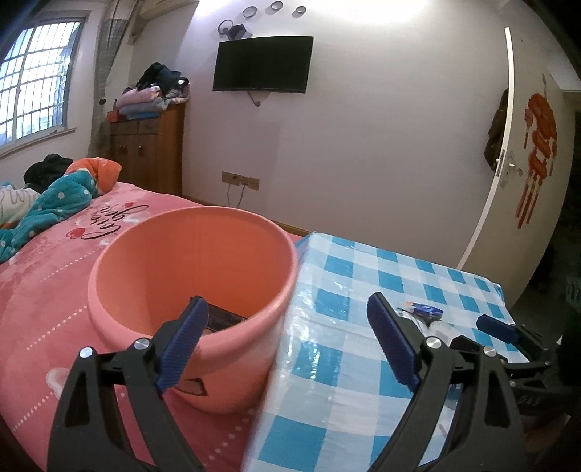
What is the distance between pixel (x=227, y=78) and pixel (x=442, y=151), measured point to point? [mm] Roughly is fine. Reply in plain English. Answer: As the crow flies, pixel (x=227, y=78) to pixel (x=442, y=151) is 1548 mm.
how much deeper in the frame is pixel (x=166, y=165) than pixel (x=443, y=124)
[mm] Roughly is fine. Reply in plain English. Answer: How much farther pixel (x=166, y=165) is than pixel (x=443, y=124) from the camera: 626 mm.
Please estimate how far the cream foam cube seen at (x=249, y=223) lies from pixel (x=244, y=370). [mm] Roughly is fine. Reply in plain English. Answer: I'd need a view that shows the cream foam cube, and this one doesn't.
How far does the camera sit from the wooden cabinet? [mm] Roughly is fine. Reply in plain English. Answer: Measured from the camera, the wooden cabinet is 1512 mm away.
Does this frame include the wall television? Answer: Yes.
Is a blue checked cloth visible? Answer: Yes.
